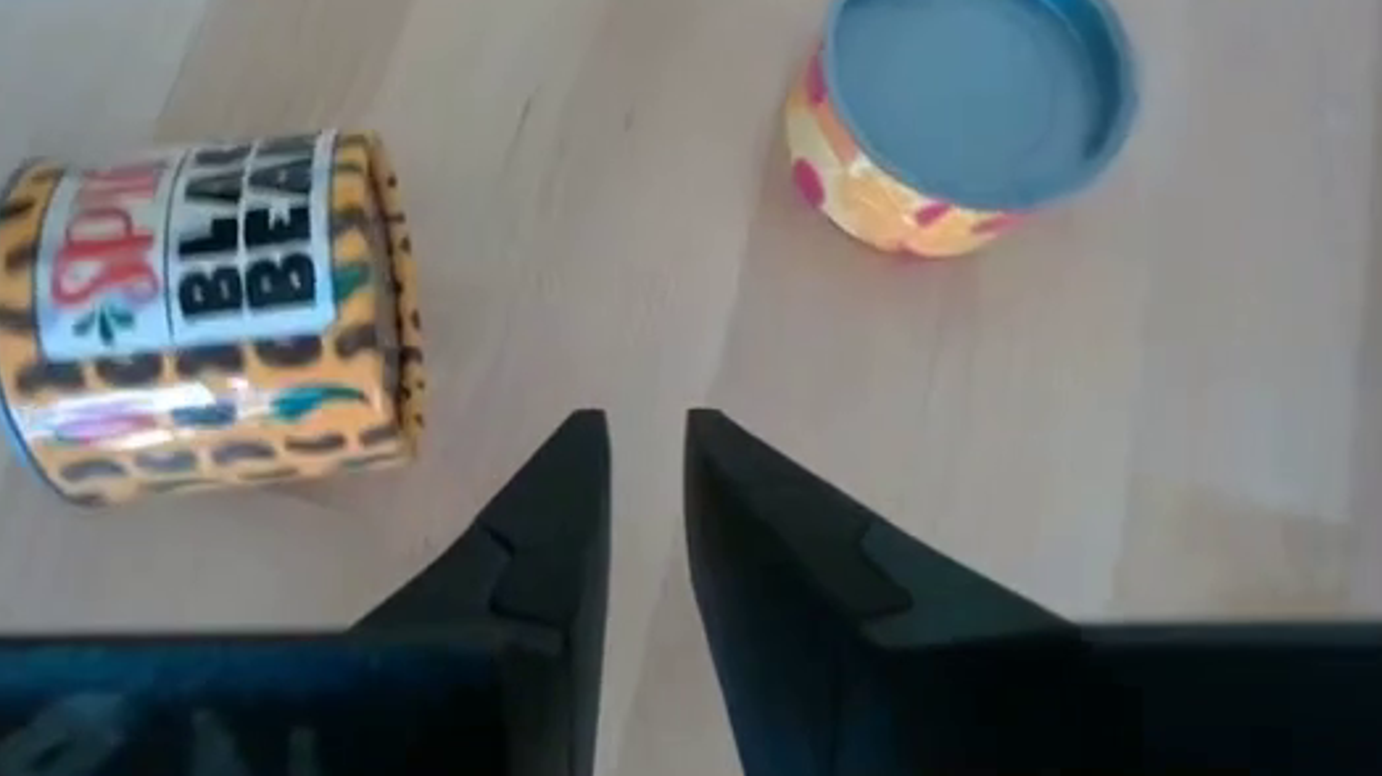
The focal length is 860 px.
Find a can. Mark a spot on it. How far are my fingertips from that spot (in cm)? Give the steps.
Where the fingertips would meet: pixel (653, 455), depth ≈ 10.9 cm
Can: pixel (201, 323), depth ≈ 12.9 cm
Ahead = object depth - fingertip depth = 12.9 - 10.9 = 2.0 cm
Right of the fingertips ≈ -6.6 cm
Down from the fingertips ≈ -1.6 cm
Straight-line distance = sqrt(ahead^2 + right^2 + down^2) = sqrt(2.0^2 + (-6.6)^2 + (-1.6)^2) = 7.1 cm
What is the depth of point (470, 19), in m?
0.210
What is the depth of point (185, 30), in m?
0.209
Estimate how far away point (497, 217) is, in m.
0.198
